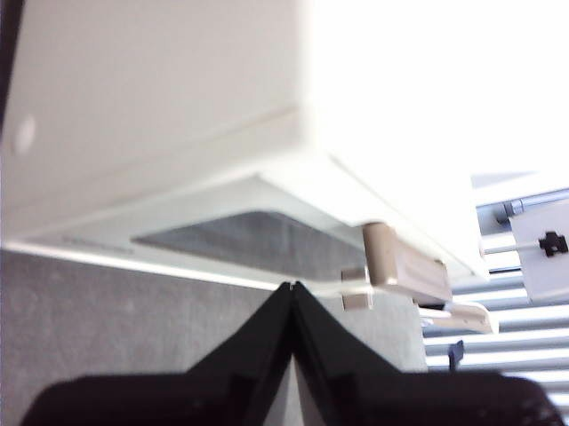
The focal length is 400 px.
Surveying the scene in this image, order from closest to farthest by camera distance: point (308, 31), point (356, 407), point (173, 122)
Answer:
1. point (356, 407)
2. point (308, 31)
3. point (173, 122)

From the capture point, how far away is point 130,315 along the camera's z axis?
0.282 metres

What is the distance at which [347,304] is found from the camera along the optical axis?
17.10 inches

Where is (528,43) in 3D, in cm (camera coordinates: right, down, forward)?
(38.2, -27.4, 65.2)

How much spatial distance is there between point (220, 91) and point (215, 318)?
0.264m

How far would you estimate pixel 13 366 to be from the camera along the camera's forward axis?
0.214 meters

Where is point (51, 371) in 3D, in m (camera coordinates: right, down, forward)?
(-0.136, 0.090, 0.230)

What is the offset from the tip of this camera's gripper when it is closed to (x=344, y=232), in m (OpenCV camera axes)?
(0.026, -0.020, 0.079)

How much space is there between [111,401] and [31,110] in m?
0.188

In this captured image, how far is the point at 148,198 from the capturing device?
5.61 inches

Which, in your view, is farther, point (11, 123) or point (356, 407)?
point (11, 123)

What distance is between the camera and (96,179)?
6.08 inches

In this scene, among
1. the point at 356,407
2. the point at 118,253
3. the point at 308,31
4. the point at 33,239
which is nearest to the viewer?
the point at 356,407

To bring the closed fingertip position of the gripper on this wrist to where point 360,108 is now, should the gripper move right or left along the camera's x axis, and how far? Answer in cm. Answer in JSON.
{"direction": "right", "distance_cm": 2.4}

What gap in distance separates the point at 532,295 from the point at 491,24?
102.1 cm

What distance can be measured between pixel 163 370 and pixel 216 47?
0.245 metres

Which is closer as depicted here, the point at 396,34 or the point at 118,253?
the point at 396,34

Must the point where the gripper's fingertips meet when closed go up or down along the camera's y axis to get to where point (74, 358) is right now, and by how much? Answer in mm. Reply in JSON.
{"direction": "down", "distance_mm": 57}

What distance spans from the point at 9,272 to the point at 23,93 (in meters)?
0.097

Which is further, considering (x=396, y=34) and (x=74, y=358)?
(x=74, y=358)

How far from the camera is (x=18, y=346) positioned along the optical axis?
0.716 feet

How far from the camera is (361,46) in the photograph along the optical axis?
152 millimetres

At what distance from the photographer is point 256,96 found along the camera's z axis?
0.122 metres

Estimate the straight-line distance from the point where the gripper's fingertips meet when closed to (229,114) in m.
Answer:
0.064

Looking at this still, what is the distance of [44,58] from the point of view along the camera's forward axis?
20.1cm

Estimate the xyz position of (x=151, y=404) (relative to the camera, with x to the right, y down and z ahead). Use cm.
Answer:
(-1.8, 2.5, 5.3)

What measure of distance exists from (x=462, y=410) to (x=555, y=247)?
150.3cm
